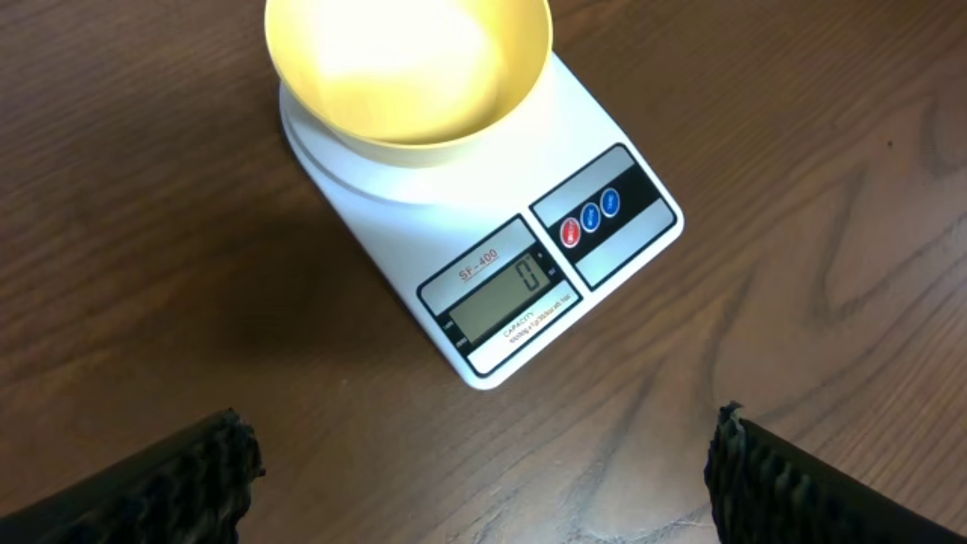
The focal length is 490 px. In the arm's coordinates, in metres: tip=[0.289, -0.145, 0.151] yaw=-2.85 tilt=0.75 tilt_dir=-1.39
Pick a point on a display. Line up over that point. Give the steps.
Display: at (515, 286)
Where the gripper would land: (453, 428)
Error right in the image ≈ 0.028 m
Error up in the image ≈ 0.069 m
Image right, in the arm's axes = (cos(yaw), sin(yaw)) = (cos(-2.85), sin(-2.85)) = (-0.958, -0.287)
Image up, in the arm's axes = (-sin(yaw), cos(yaw)) = (0.287, -0.958)
Move = error right · image right + error up · image up = 0.028 · (-0.958, -0.287) + 0.069 · (0.287, -0.958) = (-0.007, -0.074) m
Target = tip + move = (0.289, -0.145) + (-0.007, -0.074) = (0.282, -0.219) m
Distance to move = √((-0.007)² + (-0.074)²) = 0.074 m
Lined up to begin with (within 0.02 m)? 0.074 ≥ 0.02, so no
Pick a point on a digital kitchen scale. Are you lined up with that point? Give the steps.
Digital kitchen scale: at (505, 234)
Where the gripper would land: (453, 428)
Error right in the image ≈ 0.022 m
Error up in the image ≈ 0.095 m
Image right, in the arm's axes = (cos(yaw), sin(yaw)) = (cos(-2.85), sin(-2.85)) = (-0.958, -0.287)
Image up, in the arm's axes = (-sin(yaw), cos(yaw)) = (0.287, -0.958)
Move = error right · image right + error up · image up = 0.022 · (-0.958, -0.287) + 0.095 · (0.287, -0.958) = (0.006, -0.097) m
Target = tip + move = (0.289, -0.145) + (0.006, -0.097) = (0.295, -0.242) m
Distance to move = √(0.006² + (-0.097)²) = 0.097 m
Lined up (within 0.02 m)? 0.097 ≥ 0.02, so no
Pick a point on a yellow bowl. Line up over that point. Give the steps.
Yellow bowl: at (411, 70)
Where the gripper would land: (453, 428)
Error right in the image ≈ -0.027 m
Error up in the image ≈ 0.165 m
Image right, in the arm's axes = (cos(yaw), sin(yaw)) = (cos(-2.85), sin(-2.85)) = (-0.958, -0.287)
Image up, in the arm's axes = (-sin(yaw), cos(yaw)) = (0.287, -0.958)
Move = error right · image right + error up · image up = -0.027 · (-0.958, -0.287) + 0.165 · (0.287, -0.958) = (0.073, -0.150) m
Target = tip + move = (0.289, -0.145) + (0.073, -0.150) = (0.362, -0.295) m
Distance to move = √(0.073² + (-0.150)²) = 0.167 m
Lined up to begin with (within 0.02 m)? 0.167 ≥ 0.02, so no
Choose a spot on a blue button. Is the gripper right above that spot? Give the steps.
Blue button: at (609, 197)
Where the gripper would land: (453, 428)
Error right in the image ≈ 0.080 m
Error up in the image ≈ 0.120 m
Image right, in the arm's axes = (cos(yaw), sin(yaw)) = (cos(-2.85), sin(-2.85)) = (-0.958, -0.287)
Image up, in the arm's axes = (-sin(yaw), cos(yaw)) = (0.287, -0.958)
Move = error right · image right + error up · image up = 0.080 · (-0.958, -0.287) + 0.120 · (0.287, -0.958) = (-0.042, -0.138) m
Target = tip + move = (0.289, -0.145) + (-0.042, -0.138) = (0.247, -0.283) m
Distance to move = √((-0.042)² + (-0.138)²) = 0.144 m
Lined up (within 0.02 m)? 0.144 ≥ 0.02, so no
